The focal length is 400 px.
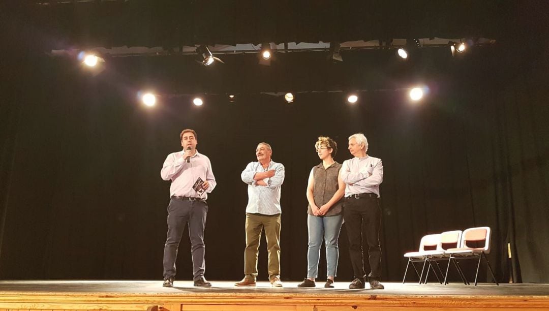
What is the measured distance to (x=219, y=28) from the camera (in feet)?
16.7

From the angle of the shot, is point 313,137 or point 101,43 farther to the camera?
point 313,137

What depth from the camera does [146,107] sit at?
7.55m

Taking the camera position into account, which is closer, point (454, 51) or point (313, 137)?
point (454, 51)

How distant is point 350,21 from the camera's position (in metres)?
4.96

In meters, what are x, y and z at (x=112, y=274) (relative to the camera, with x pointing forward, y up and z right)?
(7.08, -2.10, -2.86)

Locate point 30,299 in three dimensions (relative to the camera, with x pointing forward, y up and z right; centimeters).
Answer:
(276, -99, -168)

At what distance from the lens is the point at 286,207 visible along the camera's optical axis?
7418 millimetres

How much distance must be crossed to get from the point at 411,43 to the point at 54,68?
225 inches

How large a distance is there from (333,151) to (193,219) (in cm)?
159

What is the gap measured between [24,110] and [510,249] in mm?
7621

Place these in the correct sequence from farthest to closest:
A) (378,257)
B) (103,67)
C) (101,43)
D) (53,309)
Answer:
1. (103,67)
2. (101,43)
3. (378,257)
4. (53,309)

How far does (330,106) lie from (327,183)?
3754mm

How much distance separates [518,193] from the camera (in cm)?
588

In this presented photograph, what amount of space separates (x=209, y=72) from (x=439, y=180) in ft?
14.6

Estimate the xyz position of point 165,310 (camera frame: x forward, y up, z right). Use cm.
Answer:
(267, -103, -73)

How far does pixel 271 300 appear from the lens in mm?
2633

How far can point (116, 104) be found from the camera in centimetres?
743

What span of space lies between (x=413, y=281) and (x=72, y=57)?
6611 millimetres

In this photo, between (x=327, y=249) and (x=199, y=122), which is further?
(x=199, y=122)

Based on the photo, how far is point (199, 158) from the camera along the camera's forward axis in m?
4.08

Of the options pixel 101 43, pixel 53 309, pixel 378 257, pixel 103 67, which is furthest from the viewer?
pixel 103 67

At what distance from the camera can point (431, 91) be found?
7090 mm
